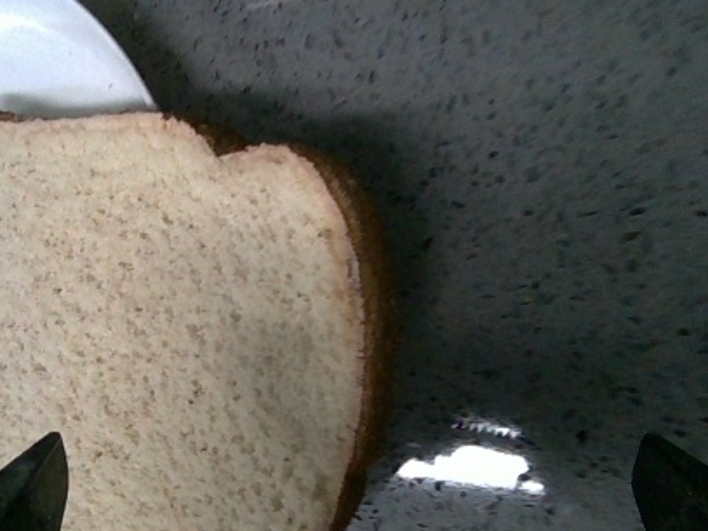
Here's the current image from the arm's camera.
Question: Quick one: depth of the surface at (51, 176), in m?
Answer: 0.156 m

Question: Give me the range from the camera to the surface at (554, 101). Use m.
Answer: 0.151 m

Question: Let me know the depth of the surface at (660, 255). Use m.
Answer: 0.145 m

Question: Checking: how far is the surface at (559, 127) from my camera right now, in m?
Answer: 0.150 m

Question: Less than 0.038 m from the camera: is that where the surface at (681, 484) is? (Y/N)
Answer: N

